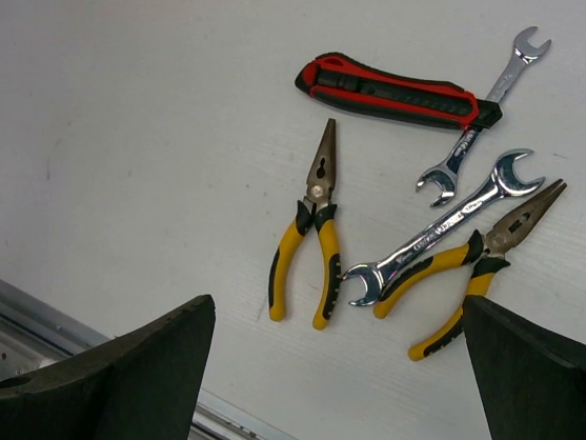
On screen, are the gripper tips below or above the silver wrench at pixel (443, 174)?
Below.
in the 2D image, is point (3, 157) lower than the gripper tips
No.
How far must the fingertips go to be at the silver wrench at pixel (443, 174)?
Roughly 19.1 cm.
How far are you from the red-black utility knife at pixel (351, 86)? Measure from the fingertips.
Roughly 21.8 cm.
